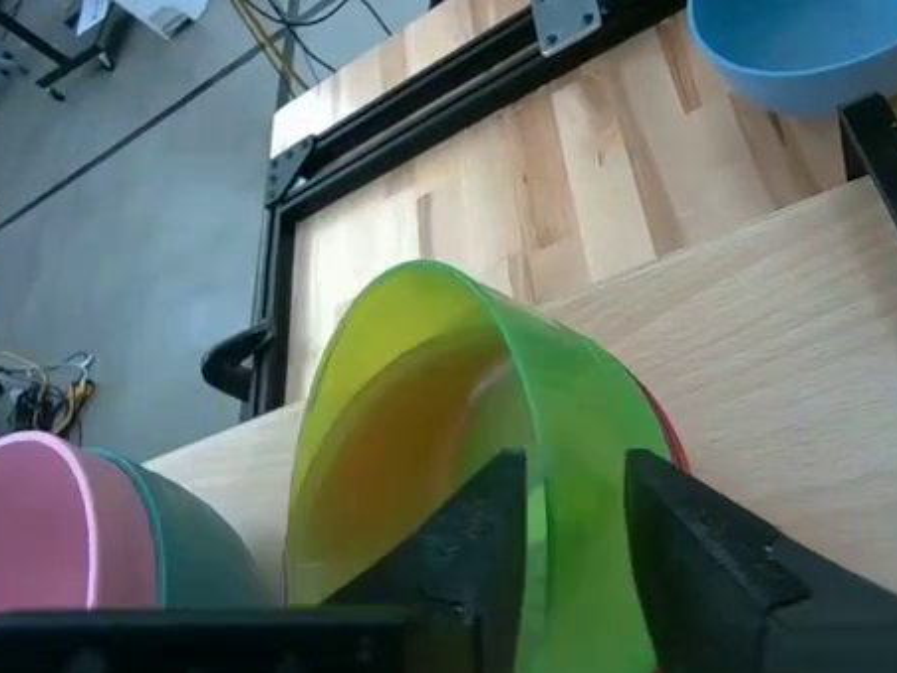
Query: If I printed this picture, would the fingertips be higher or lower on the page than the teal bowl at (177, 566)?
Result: In the picture, the fingertips appear higher than the teal bowl at (177, 566).
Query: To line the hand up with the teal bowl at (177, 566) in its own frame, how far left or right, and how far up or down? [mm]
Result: Aligning the claw with the teal bowl at (177, 566) in the gripper's own frame takes 108 mm to the left and 62 mm down.
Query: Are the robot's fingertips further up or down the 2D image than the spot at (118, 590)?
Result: In the 2D image, the robot's fingertips appear further up.
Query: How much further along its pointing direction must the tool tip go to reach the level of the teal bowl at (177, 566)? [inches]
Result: It's 2.2 in.
